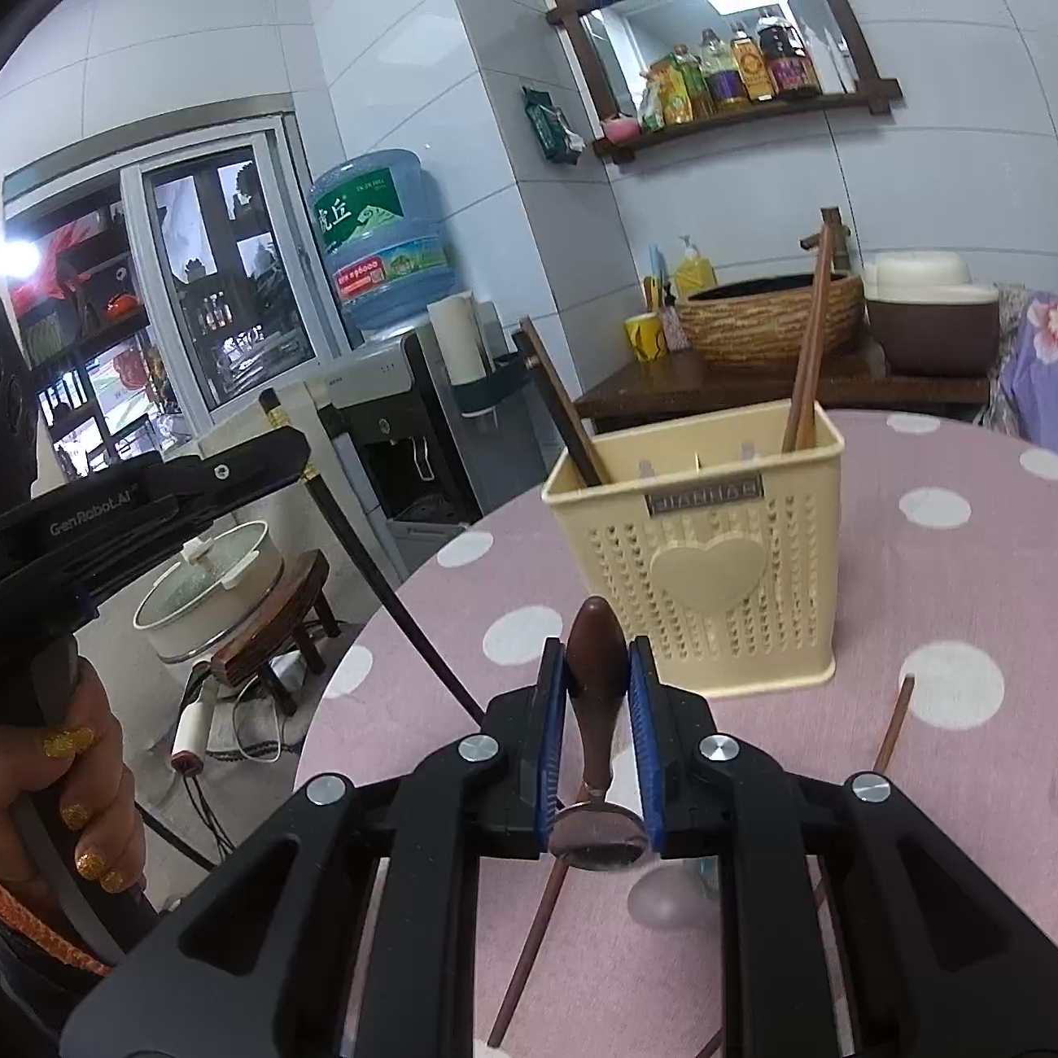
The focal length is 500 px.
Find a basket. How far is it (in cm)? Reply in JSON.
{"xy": [710, 541], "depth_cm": 23.2}
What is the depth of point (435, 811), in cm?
6.2
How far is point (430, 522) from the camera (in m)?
1.095
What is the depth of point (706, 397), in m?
0.853
